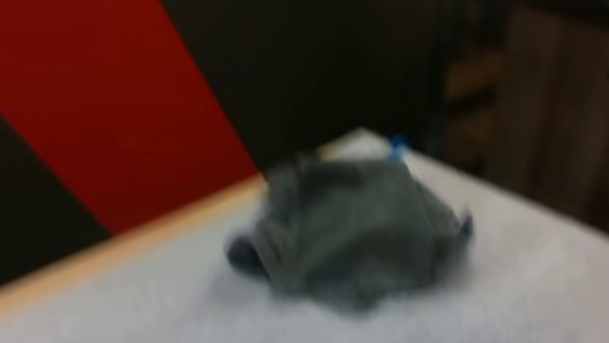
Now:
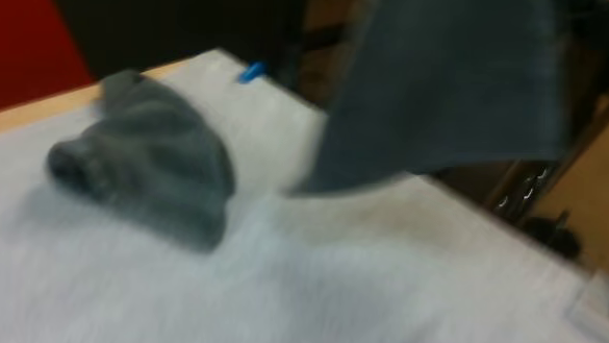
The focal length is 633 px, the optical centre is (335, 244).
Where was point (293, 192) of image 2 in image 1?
[440, 255]
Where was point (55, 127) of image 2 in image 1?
[230, 220]
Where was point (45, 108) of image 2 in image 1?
[221, 205]
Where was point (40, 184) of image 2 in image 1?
[220, 269]
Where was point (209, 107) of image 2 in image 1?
hidden
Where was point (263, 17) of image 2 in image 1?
[403, 95]
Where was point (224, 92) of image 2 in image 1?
hidden
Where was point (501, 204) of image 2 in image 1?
out of view
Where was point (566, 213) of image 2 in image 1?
out of view
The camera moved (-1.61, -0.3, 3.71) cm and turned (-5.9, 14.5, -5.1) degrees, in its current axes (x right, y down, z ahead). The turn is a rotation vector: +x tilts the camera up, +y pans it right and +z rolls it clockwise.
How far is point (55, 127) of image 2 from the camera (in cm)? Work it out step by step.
Same point in image 1: (230, 220)
Lens distortion: small
With the camera's turn undone = (230, 220) rotated by (5.9, -14.5, 5.1) degrees = (58, 132)
Disparity in y = 132 − 127 = 5 px, too small to triangulate
Depth by eye ≈ 63.1 cm
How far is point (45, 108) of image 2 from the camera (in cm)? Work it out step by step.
Same point in image 1: (221, 205)
Lens distortion: small
With the camera's turn undone = (221, 205) rotated by (5.9, -14.5, 5.1) degrees = (49, 114)
Disparity in y = 114 − 108 = 6 px, too small to triangulate
Depth by eye ≈ 65.0 cm
